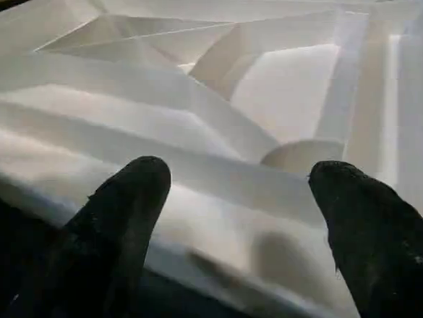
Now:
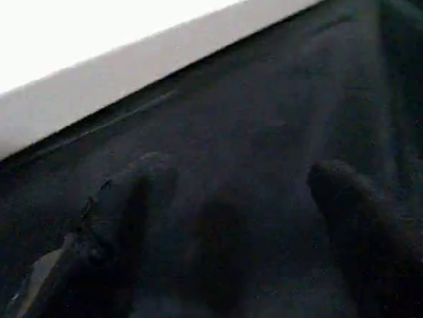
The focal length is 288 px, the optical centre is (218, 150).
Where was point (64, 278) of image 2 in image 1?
on the gripper
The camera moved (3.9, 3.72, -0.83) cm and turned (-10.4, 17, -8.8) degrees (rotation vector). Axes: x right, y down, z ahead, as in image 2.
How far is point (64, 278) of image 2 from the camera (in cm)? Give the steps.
Same point in image 1: it moves with the camera, so can't triangulate
Depth ≈ 5.6 cm
